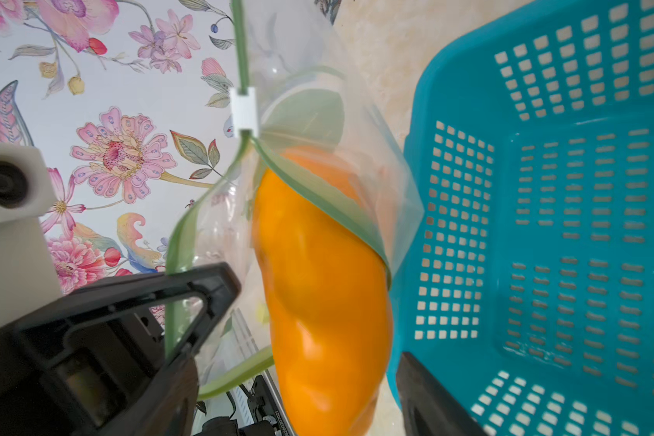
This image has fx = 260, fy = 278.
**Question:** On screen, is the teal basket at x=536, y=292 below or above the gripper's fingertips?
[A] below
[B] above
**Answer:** B

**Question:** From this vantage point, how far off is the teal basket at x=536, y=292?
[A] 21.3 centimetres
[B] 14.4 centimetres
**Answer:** A

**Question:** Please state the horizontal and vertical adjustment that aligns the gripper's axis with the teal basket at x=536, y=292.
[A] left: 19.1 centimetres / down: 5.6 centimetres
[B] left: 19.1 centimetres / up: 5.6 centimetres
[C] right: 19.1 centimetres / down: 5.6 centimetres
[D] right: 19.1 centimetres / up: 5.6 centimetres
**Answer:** C

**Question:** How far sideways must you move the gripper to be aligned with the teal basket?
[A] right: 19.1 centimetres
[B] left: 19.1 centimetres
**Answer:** A

